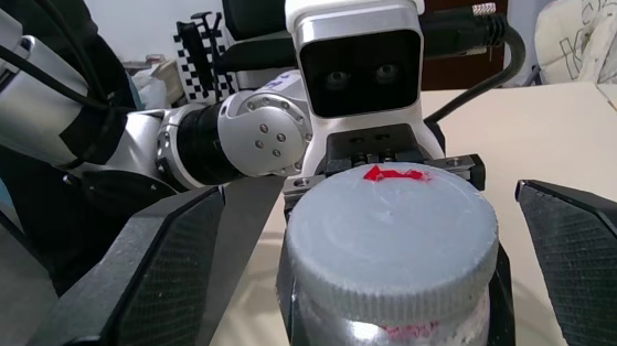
**Question:** To pick up the grey lid at pixel [397, 250], how wide is it across? [millimeters]
**Answer:** About 44 millimeters.

**Question:** Can you tell how far the grey lid at pixel [397, 250] is from the camera? [millimeters]
**Answer:** About 86 millimeters.

